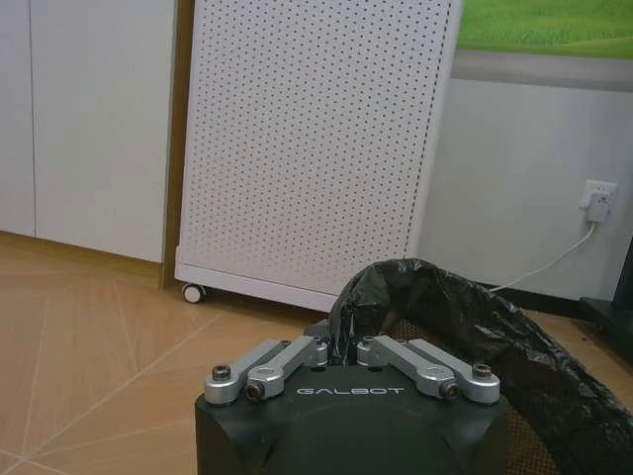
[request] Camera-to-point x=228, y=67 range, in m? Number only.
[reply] 0.834
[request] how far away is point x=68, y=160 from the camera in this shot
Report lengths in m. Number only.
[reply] 1.000
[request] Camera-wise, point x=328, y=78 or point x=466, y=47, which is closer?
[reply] point x=328, y=78
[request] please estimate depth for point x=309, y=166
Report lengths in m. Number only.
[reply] 0.830
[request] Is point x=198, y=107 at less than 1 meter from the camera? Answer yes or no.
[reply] Yes.
